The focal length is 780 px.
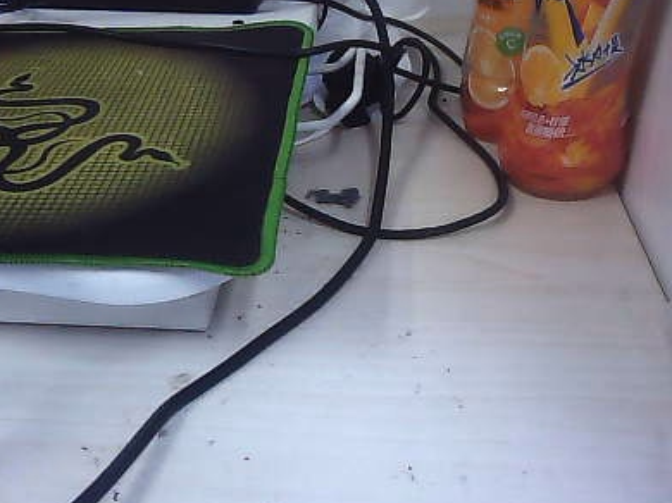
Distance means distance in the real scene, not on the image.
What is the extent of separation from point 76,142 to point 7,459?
14.4 centimetres

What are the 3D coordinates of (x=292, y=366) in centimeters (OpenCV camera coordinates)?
(-1.8, 4.8, 32.4)

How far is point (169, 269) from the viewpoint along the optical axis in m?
0.28

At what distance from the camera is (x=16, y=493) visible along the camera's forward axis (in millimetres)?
267

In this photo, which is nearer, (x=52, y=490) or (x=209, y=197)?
(x=52, y=490)

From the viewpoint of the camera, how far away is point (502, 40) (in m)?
0.46

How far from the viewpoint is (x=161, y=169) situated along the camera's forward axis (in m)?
0.33

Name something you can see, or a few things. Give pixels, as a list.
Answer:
- black cable [236,362]

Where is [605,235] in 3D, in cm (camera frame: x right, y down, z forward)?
(13.7, -0.8, 40.9)

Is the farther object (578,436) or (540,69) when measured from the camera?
(540,69)

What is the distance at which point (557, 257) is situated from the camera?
15.44 inches

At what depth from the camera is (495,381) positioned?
0.32m

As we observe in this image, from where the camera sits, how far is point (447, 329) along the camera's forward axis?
1.131 feet

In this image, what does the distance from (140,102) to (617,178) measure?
26.0 centimetres

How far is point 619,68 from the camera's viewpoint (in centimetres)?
40.2

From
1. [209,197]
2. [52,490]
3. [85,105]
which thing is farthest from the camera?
[85,105]

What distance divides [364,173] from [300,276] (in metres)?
0.11

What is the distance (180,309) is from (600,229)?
8.74 inches
